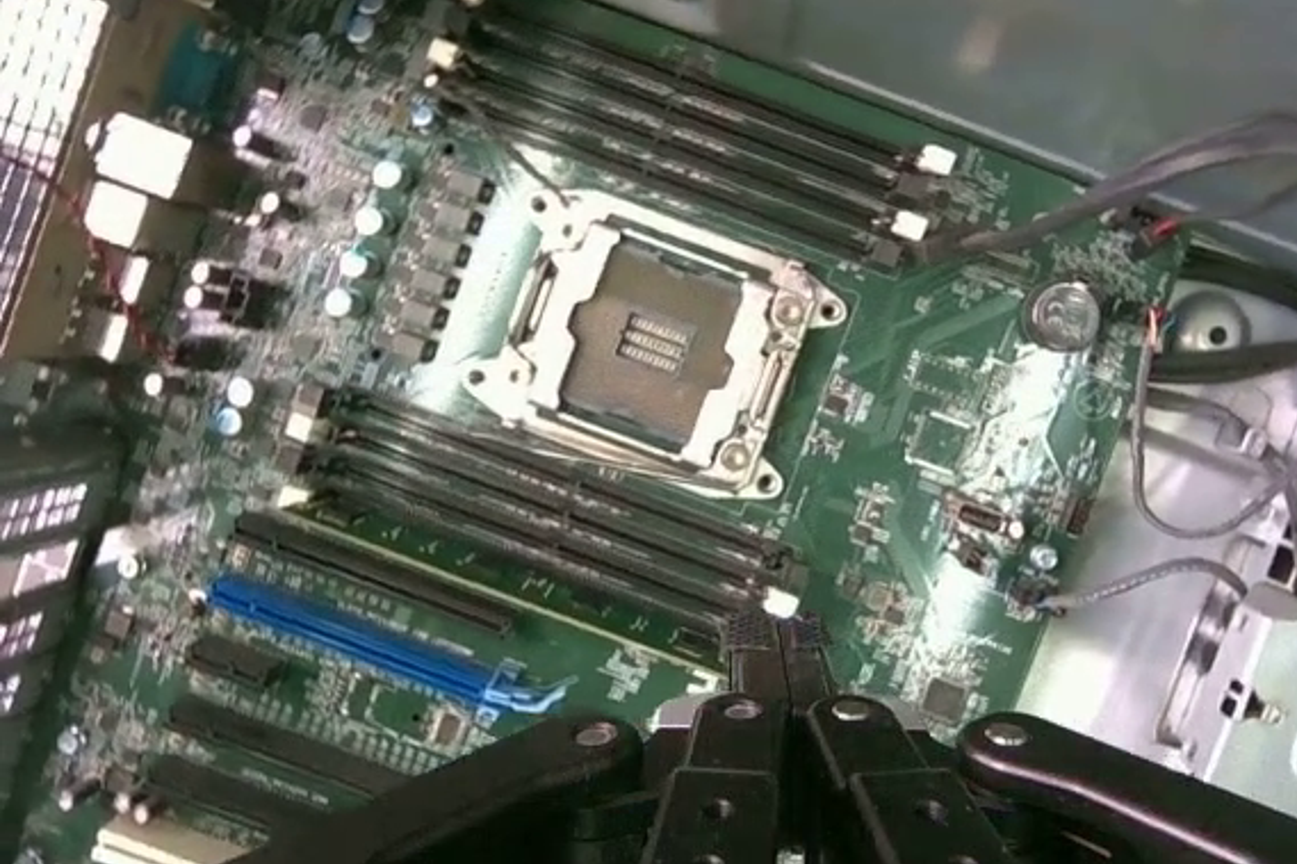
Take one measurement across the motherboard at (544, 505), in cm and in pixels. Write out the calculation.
Actual span: about 29.0 cm
Endpoints: (142, 365), (1025, 673)
Span in pixels = sqrt((1025 - 142)^2 + (673 - 365)^2) = 935 px
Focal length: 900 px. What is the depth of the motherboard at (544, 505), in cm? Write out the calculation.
Depth = focal length * actual span / span in pixels = 900 * 29.0 / 935 = 27.9 cm
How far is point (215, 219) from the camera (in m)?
0.28
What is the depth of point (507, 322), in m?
0.28
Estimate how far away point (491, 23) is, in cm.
27.0
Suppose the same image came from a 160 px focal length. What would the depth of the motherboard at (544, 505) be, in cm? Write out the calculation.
Depth = focal length * actual span / span in pixels = 160 * 29.0 / 935 = 5.0 cm
